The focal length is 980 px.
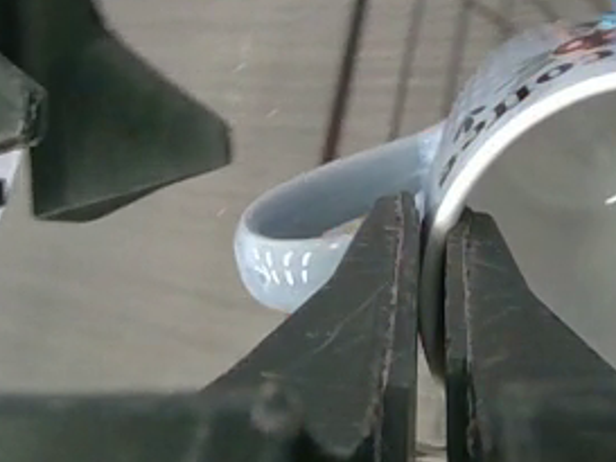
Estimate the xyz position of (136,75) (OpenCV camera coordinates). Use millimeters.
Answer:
(-49, -46, 294)

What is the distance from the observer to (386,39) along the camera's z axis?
0.588 m

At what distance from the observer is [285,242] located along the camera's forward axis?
159 millimetres

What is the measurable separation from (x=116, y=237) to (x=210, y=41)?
0.156 metres

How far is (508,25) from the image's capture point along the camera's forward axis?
20.70 inches

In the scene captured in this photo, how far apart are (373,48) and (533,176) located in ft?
1.436

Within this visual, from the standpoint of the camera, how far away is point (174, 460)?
1.37 inches

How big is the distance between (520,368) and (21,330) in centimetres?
73.6

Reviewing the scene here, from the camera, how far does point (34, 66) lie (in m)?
0.309

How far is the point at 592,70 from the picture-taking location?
0.124m

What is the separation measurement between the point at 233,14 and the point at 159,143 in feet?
1.411

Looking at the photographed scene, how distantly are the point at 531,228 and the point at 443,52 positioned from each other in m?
0.401

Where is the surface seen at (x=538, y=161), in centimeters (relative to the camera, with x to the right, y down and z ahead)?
(4.1, -1.2, 16.8)

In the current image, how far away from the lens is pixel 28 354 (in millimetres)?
766

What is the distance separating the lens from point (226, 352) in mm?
622

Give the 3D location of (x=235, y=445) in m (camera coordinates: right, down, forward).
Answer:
(-0.002, 0.007, 0.035)

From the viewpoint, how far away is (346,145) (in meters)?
0.591
